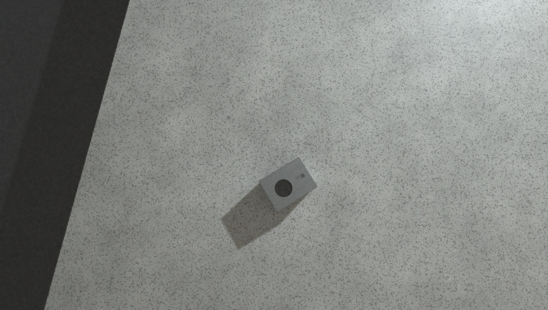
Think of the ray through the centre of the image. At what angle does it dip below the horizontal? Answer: ~83 deg.
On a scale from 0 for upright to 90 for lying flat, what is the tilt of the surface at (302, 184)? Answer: ~89 deg.
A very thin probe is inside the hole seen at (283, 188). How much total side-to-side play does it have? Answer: ~2 centimetres.
